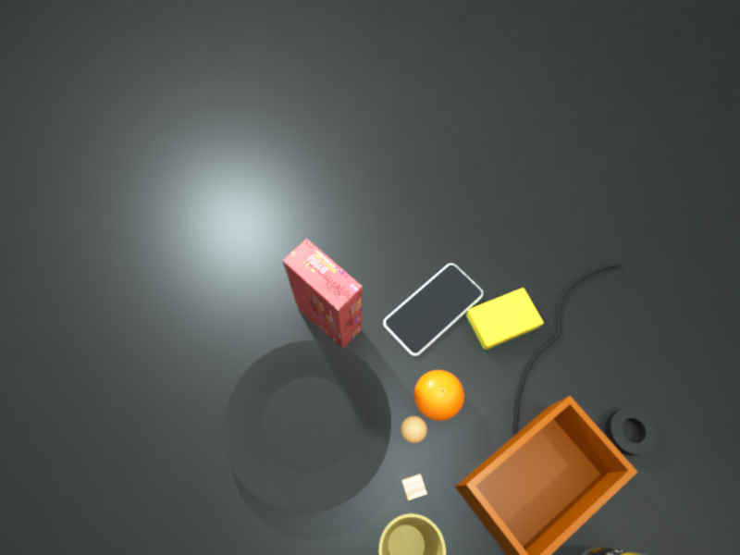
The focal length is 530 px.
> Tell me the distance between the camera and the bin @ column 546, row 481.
685 millimeters
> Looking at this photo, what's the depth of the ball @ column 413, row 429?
677 millimeters
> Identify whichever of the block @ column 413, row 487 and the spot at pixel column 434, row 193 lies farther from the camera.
The spot at pixel column 434, row 193
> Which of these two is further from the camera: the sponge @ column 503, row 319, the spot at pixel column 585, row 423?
The sponge @ column 503, row 319
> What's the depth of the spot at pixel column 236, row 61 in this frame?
959 millimeters
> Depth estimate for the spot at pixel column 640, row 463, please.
699 millimeters
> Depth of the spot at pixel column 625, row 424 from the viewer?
719 millimeters
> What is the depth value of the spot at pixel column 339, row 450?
694 millimeters
